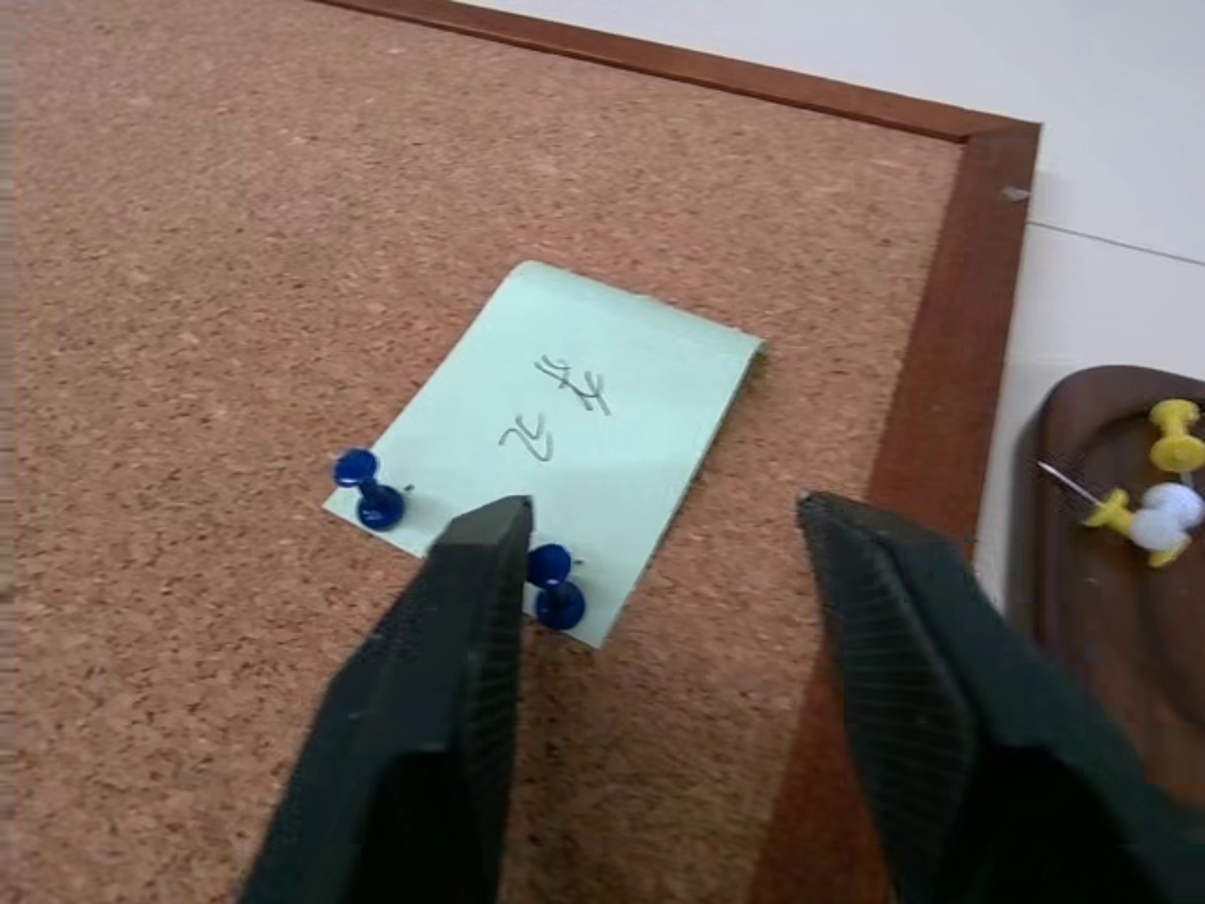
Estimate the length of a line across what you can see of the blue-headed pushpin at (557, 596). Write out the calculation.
Real size ~ 1.3 cm
Endpoints: (545, 545), (565, 629)
Apparent size = sqrt((565 - 545)**2 + (629 - 545)**2) = 86 px
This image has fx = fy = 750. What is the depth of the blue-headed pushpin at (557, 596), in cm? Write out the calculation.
Distance from the camera = focal length * real size / apparent size = 750 * 1.3 / 86 = 11.3 cm
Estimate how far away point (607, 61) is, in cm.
22.0
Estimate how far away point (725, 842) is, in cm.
8.9
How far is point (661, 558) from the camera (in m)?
0.113
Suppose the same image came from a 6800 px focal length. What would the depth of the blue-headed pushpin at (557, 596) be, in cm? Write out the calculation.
Distance from the camera = focal length * real size / apparent size = 6800 * 1.3 / 86 = 102.8 cm
